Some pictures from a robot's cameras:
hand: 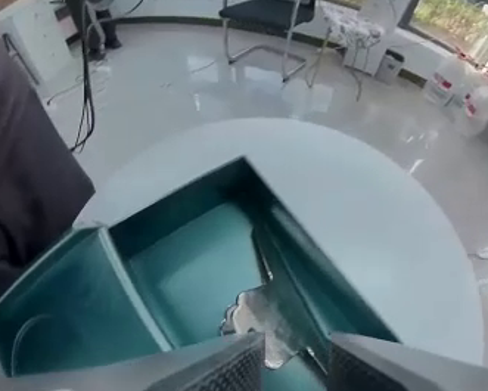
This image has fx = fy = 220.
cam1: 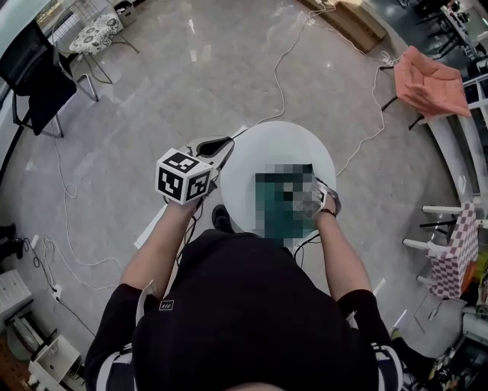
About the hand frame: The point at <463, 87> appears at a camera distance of four feet.
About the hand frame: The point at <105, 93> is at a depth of five feet.
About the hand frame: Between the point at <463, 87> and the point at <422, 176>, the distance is four feet.
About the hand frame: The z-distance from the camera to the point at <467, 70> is four feet.
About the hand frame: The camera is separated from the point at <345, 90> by five feet.
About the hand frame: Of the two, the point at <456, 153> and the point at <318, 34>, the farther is the point at <318, 34>.
